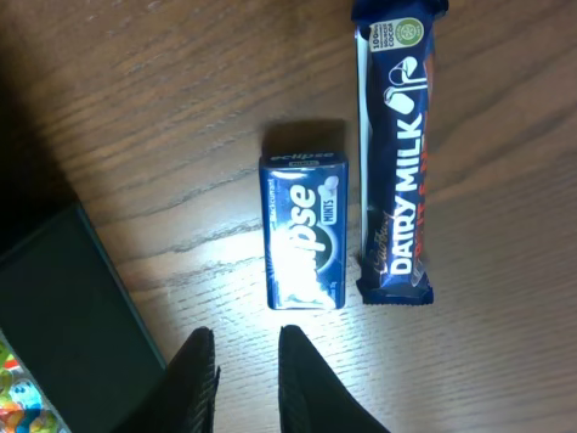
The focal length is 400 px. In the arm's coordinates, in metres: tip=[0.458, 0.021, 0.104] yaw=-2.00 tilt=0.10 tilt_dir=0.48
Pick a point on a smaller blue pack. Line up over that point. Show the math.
Smaller blue pack: pixel (303, 178)
Spot straight below the gripper: (259, 215)
Offset right in the image ~ 0.019 m
Offset up in the image ~ 0.019 m
Image right, in the arm's axes = (cos(yaw), sin(yaw)) = (cos(-2.00), sin(-2.00)) = (-0.416, -0.909)
Image up, in the arm's axes = (-sin(yaw), cos(yaw)) = (0.909, -0.416)
Move = offset right * image right + offset up * image up = 0.019 * (-0.416, -0.909) + 0.019 * (0.909, -0.416) = (0.009, -0.025) m
Goal = tip + move = (0.458, 0.021) + (0.009, -0.025) = (0.467, -0.004) m
Distance to move = sqrt(0.009**2 + (-0.025)**2) = 0.027 m
Lined up before moving (within 0.02 m)? 0.027 >= 0.02, so no
